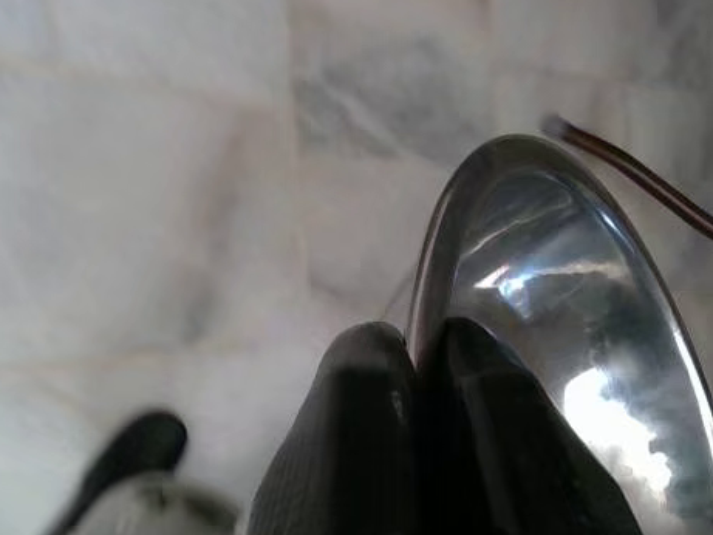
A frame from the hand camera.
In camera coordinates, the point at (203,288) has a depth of 64.4 centimetres.
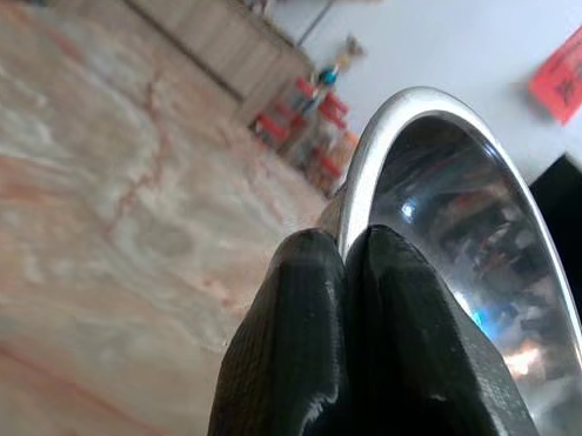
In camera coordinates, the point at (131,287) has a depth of 31.7 centimetres.
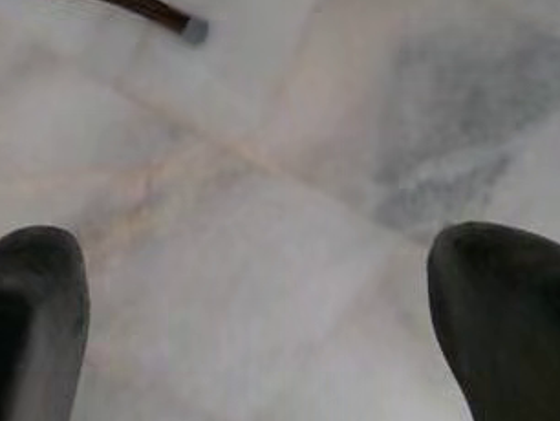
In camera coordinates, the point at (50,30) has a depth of 74.2 centimetres.
